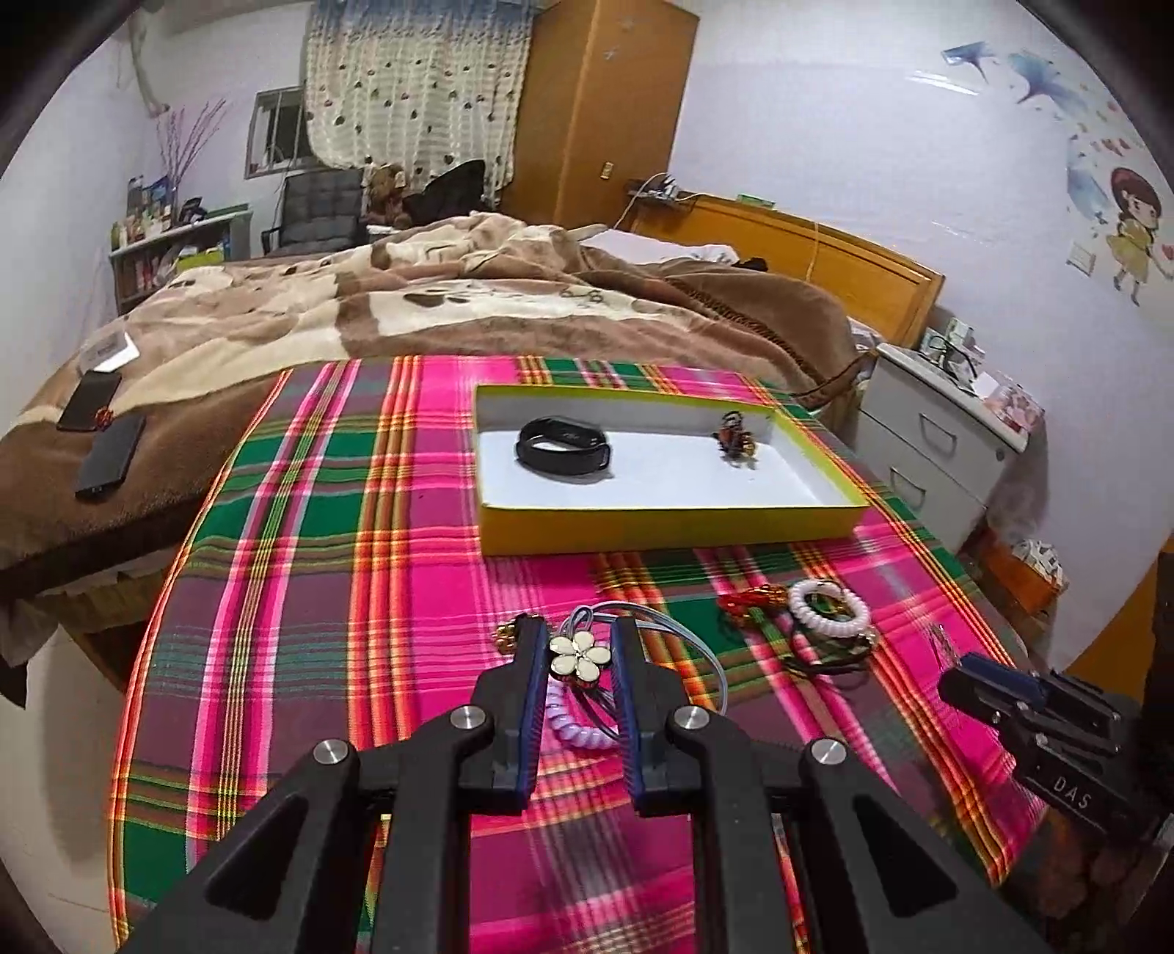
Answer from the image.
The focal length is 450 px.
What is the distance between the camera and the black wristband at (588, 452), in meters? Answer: That's 0.303 m.
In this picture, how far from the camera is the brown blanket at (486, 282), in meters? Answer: 0.970 m, roughly.
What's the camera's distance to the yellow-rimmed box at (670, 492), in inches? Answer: I'd estimate 12.4 in.
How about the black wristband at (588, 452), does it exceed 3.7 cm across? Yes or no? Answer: Yes.
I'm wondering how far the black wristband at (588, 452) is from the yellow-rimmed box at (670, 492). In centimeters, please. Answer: Roughly 6.4 cm in a straight line.
